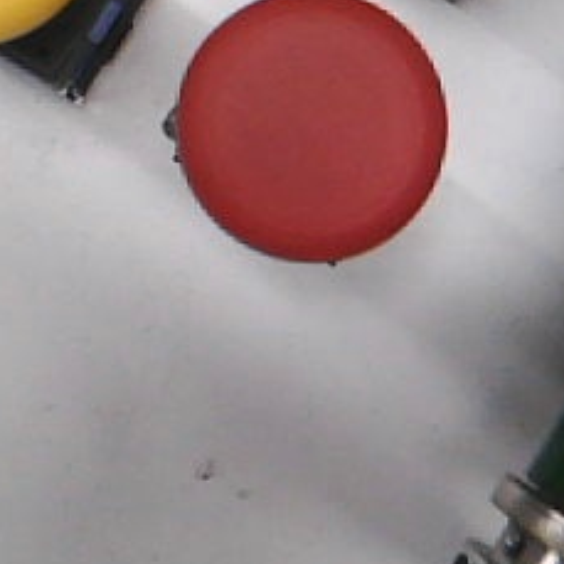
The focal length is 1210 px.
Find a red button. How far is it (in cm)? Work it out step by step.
Location: (314, 107)
Edge pixels: (178, 125), (447, 125)
Size in pixels = 447 - 178 = 269 px
Physical size ~ 3.7 cm
Depth = focal length * physical size / size in pixels = 1210 * 3.7 / 269 = 16.6 cm
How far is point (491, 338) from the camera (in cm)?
24.0
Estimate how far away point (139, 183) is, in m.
0.240
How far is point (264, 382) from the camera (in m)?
0.238
